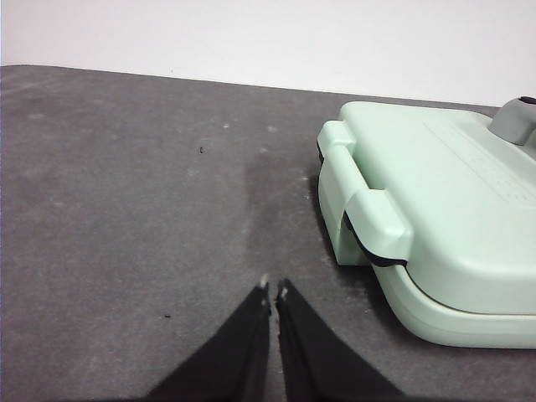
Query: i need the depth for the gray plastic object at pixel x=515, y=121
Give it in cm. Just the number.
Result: 33
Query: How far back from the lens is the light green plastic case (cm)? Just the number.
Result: 24
